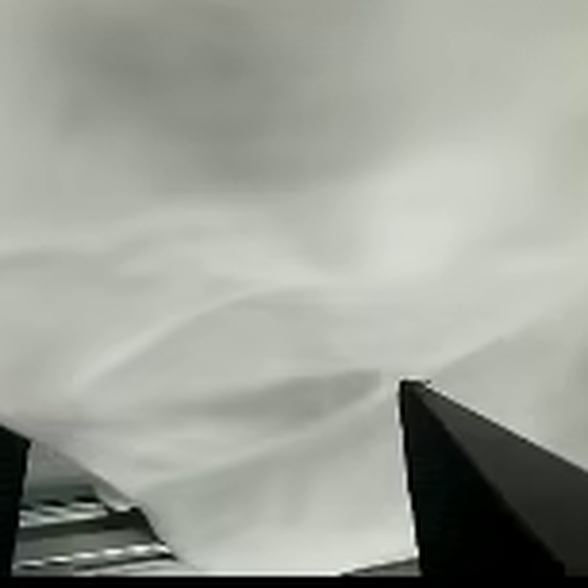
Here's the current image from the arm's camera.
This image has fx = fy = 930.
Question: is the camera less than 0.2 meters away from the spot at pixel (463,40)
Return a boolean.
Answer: True

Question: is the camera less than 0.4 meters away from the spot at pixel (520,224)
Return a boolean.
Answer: True

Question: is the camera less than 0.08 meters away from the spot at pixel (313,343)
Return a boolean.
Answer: False

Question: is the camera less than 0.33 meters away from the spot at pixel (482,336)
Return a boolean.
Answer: True

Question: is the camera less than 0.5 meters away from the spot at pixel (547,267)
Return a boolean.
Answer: True

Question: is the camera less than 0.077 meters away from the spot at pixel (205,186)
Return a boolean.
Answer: False

